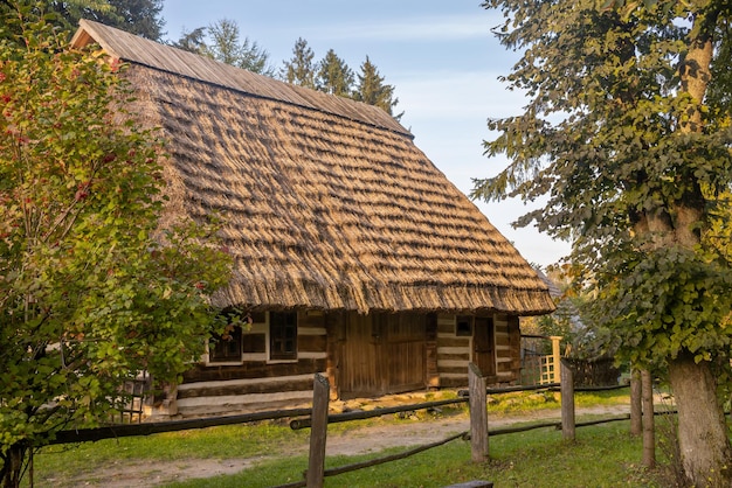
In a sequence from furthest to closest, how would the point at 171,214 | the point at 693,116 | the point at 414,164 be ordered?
the point at 414,164
the point at 171,214
the point at 693,116

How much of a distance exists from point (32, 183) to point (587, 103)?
20.6 ft

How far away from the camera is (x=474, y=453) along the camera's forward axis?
31.1 feet

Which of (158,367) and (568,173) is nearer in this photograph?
(158,367)

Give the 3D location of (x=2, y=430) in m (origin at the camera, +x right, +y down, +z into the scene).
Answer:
(-2.38, 1.22, 4.80)

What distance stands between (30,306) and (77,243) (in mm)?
638

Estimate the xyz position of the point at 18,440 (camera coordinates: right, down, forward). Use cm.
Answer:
(-249, 141, 525)

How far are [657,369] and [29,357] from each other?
6805mm

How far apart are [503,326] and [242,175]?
901cm

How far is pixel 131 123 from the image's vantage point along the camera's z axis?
19.1 feet

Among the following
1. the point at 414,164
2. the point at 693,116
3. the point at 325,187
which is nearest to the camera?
the point at 693,116

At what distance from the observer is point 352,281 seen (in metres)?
15.0

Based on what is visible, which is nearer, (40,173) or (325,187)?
(40,173)

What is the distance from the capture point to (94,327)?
16.4 feet

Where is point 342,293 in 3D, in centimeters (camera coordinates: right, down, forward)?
(-48, 99, 1462)

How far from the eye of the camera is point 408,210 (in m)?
19.0

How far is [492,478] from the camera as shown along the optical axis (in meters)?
8.76

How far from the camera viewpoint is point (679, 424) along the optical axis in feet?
27.0

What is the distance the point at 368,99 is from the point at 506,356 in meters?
21.2

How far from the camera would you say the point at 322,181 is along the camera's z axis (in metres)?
17.7

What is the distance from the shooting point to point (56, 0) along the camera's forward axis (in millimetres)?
26000

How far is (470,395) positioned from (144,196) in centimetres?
538

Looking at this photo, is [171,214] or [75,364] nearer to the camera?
[75,364]
